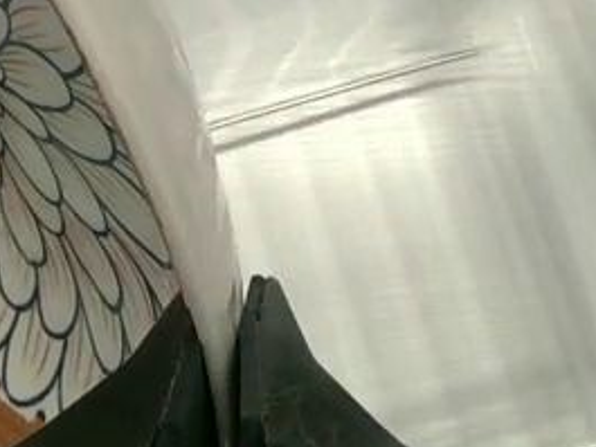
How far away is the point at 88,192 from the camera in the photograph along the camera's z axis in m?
0.190

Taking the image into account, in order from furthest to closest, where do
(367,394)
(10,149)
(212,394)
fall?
(367,394)
(10,149)
(212,394)

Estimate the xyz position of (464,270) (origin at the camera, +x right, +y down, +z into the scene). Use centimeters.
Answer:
(8.3, 2.3, 44.9)

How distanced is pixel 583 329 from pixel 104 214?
0.325 m

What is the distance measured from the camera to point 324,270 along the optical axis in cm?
44.3

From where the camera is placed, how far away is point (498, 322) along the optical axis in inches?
17.61

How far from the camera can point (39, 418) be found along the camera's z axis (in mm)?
220

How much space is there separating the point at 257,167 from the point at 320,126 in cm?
3.8

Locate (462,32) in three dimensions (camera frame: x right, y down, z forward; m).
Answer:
(0.085, -0.100, 0.463)

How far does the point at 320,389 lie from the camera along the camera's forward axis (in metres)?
0.099

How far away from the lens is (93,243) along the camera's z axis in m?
0.196

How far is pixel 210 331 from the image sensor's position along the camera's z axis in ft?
0.377

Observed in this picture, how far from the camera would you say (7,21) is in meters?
0.182

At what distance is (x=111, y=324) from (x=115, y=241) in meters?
0.021

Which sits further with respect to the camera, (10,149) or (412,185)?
(412,185)

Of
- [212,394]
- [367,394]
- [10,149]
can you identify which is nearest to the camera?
[212,394]

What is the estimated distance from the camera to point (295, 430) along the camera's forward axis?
0.087 metres

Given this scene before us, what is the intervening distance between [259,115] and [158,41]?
0.345 m

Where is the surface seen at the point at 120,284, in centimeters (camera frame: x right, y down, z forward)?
(-3.8, 1.3, 19.1)

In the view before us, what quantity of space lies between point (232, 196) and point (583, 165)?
0.592 feet

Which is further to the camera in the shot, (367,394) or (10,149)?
(367,394)

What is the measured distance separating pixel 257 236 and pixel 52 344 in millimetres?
230

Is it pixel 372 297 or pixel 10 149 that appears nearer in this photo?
pixel 10 149
